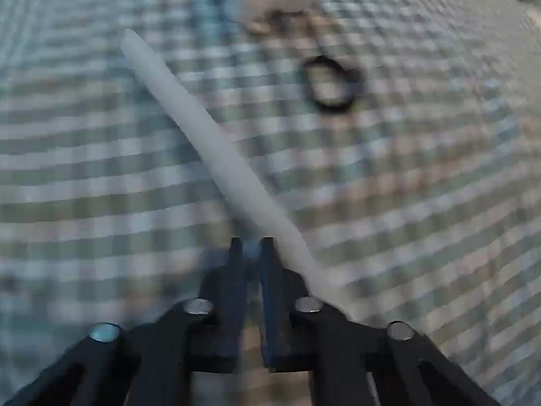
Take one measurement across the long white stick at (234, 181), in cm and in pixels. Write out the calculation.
Actual span: about 1.6 cm
Edges: (220, 192), (253, 168)
Span in pixels = sqrt((253 - 220)^2 + (192 - 168)^2) = 41 px
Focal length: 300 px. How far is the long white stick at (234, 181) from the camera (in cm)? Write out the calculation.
Distance = focal length * actual span / span in pixels = 300 * 1.6 / 41 = 11.7 cm
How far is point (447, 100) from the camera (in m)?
0.16
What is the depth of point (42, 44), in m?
0.15
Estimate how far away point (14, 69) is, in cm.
14.0
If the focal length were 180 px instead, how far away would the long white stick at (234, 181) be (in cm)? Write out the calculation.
Distance = focal length * actual span / span in pixels = 180 * 1.6 / 41 = 7.0 cm
